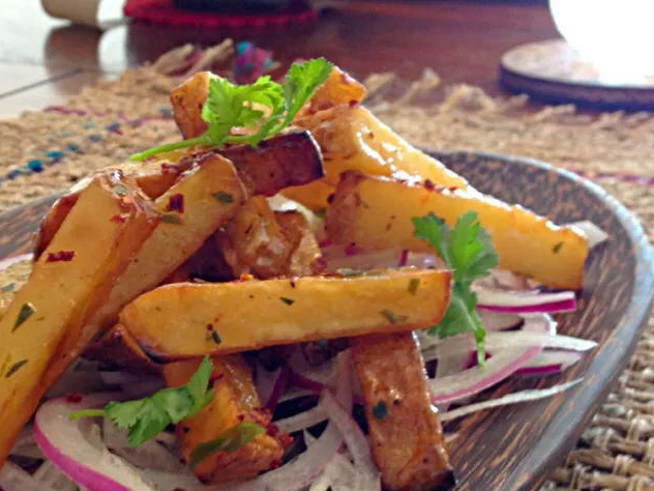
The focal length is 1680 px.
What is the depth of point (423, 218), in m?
0.351
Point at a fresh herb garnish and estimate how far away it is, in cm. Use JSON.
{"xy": [253, 109], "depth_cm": 33.7}
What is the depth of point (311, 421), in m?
0.326
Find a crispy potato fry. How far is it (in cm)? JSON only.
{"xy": [34, 339], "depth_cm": 29.1}
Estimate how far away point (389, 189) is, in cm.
35.5
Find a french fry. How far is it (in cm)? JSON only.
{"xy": [283, 310], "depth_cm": 30.3}
